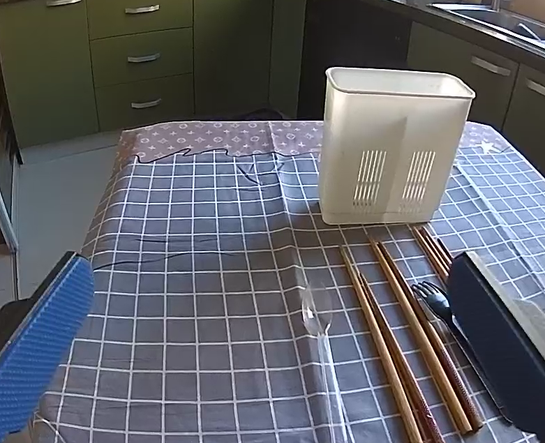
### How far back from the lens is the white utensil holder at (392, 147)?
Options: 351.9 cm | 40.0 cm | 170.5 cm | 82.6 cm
40.0 cm

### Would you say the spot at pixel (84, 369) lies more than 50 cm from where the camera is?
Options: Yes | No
No

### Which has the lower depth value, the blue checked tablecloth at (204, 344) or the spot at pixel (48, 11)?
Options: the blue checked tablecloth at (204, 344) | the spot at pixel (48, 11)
the blue checked tablecloth at (204, 344)

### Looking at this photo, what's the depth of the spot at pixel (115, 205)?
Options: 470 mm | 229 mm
470 mm

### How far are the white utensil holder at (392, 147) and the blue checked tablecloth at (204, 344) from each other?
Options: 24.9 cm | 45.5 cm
24.9 cm

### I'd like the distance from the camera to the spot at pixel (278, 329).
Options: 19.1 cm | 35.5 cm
35.5 cm

